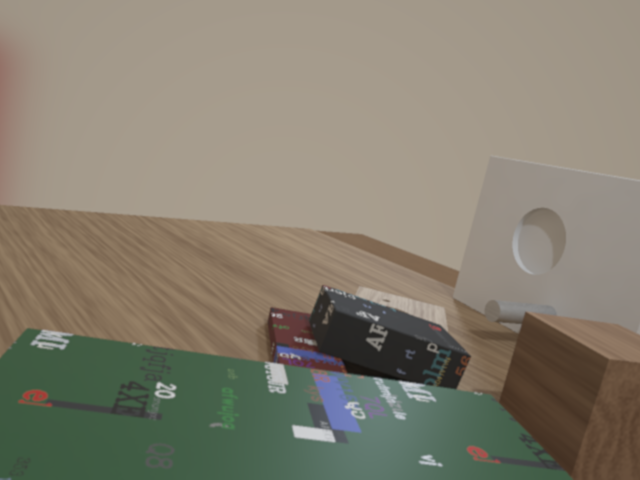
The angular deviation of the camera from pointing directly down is 80 degrees.
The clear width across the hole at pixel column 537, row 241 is 5.0 cm.
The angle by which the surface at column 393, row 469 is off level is 0 degrees.
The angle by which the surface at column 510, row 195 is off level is 90 degrees.
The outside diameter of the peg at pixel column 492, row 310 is 1.5 cm.
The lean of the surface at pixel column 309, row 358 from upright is 90 degrees.
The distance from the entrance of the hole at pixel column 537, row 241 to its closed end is 0.5 cm.
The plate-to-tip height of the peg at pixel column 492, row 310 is 5.1 cm.
